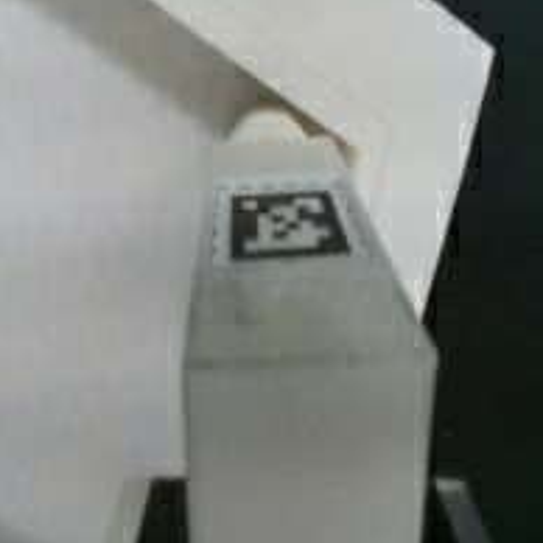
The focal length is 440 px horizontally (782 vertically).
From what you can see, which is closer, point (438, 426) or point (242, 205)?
point (242, 205)

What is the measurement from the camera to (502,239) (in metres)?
0.155

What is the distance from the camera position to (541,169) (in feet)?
0.496

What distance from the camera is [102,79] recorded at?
0.469 feet

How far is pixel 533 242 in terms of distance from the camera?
0.155m

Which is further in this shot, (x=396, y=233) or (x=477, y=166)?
(x=477, y=166)

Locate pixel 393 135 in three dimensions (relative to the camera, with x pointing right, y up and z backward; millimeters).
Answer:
(33, 21, -121)

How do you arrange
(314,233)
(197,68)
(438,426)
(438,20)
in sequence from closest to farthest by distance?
(314,233)
(438,20)
(197,68)
(438,426)

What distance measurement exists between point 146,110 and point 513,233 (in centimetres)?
12.6

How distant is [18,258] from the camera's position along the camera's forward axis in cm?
15.1

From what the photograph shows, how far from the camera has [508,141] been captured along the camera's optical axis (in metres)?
0.150

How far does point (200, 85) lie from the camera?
14.3 cm

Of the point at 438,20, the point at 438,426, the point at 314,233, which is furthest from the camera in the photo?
the point at 438,426

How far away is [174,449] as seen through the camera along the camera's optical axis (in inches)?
6.40

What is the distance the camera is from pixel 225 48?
0.117 metres

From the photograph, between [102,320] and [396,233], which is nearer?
[396,233]

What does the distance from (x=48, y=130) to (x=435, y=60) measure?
0.393ft

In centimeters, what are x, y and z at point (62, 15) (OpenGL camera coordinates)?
(-6.6, 4.6, -14.0)

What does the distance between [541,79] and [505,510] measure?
0.089 m

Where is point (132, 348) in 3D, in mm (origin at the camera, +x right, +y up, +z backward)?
(-49, -15, -156)

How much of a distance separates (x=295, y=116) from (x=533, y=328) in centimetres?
9.8

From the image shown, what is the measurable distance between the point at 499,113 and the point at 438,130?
0.135 feet

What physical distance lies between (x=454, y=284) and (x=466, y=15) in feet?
0.165
